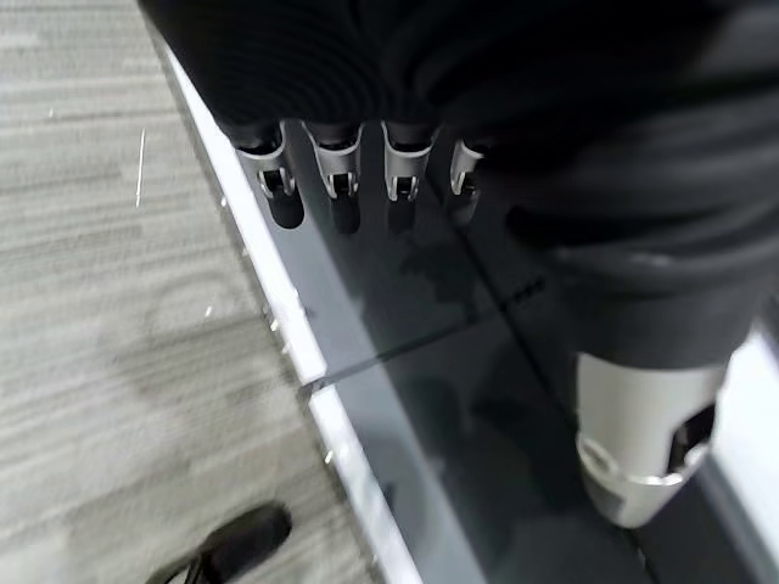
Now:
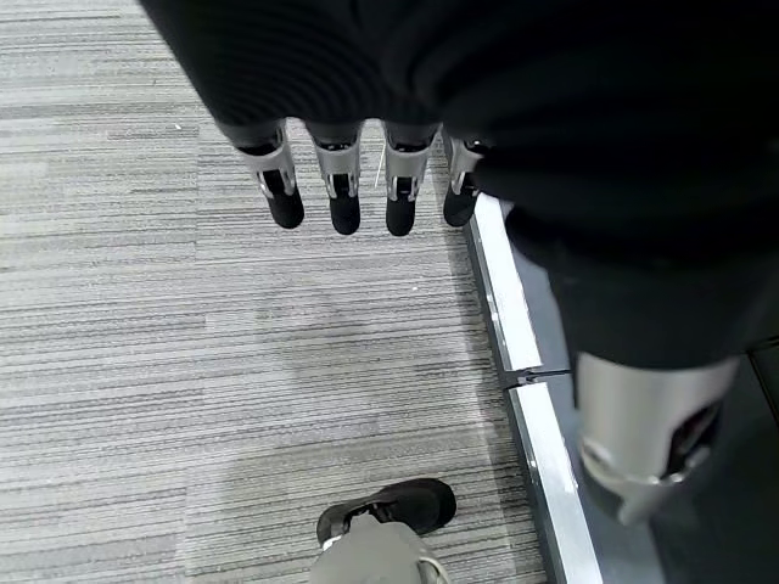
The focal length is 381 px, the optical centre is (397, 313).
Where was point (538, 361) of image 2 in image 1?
[324, 366]
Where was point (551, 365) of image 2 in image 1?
[339, 367]
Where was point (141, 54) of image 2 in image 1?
out of view
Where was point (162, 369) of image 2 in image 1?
out of view
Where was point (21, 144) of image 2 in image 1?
out of view
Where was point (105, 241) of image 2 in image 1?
out of view
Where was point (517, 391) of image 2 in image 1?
[313, 398]
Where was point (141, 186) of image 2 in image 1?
out of view
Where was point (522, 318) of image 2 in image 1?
[304, 327]
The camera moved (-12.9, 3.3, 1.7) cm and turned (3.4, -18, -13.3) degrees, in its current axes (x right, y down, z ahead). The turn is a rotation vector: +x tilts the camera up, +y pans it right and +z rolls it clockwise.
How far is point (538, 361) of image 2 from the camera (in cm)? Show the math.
In image 1: (324, 366)
Lens distortion: small
With the camera's turn undone = (324, 366) rotated by (-3.4, 18, 13.3) degrees = (431, 384)
Disparity in x = 431 - 538 = -107 px
Pixels from centre = 431 - 397 = 34 px
Depth = (focal length * move right - pixels from centre * move ahead) / disparity = (381 * (-12.9) - 34 * 1.7) / (-107) = (-4914.9 - 57.8) / (-107) = -4972.7 / (-107) = 46.5 cm
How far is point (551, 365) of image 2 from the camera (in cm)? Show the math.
In image 1: (339, 367)
Lens distortion: small
With the camera's turn undone = (339, 367) rotated by (-3.4, 18, 13.3) degrees = (445, 389)
Disparity in x = 445 - 551 = -106 px
Pixels from centre = 445 - 397 = 48 px
Depth = (focal length * move right - pixels from centre * move ahead) / disparity = (381 * (-12.9) - 48 * 1.7) / (-106) = (-4914.9 - 81.6) / (-106) = -4996.5 / (-106) = 47.1 cm
